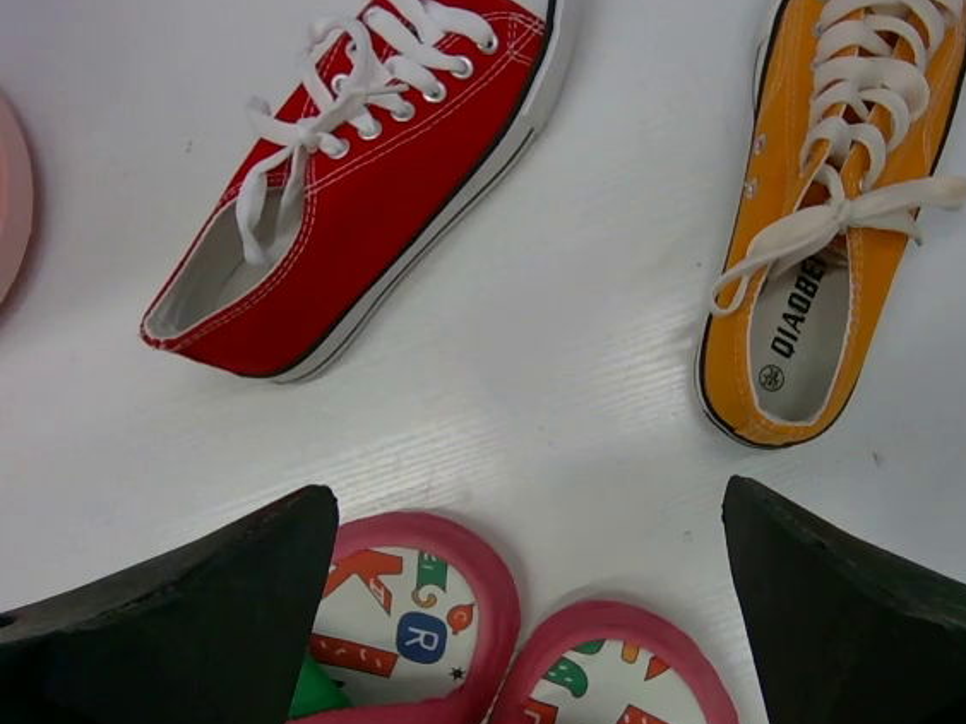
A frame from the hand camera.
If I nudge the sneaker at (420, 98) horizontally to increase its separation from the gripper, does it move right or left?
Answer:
Left.
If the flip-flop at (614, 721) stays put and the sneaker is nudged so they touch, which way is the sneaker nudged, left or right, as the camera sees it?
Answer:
Right.
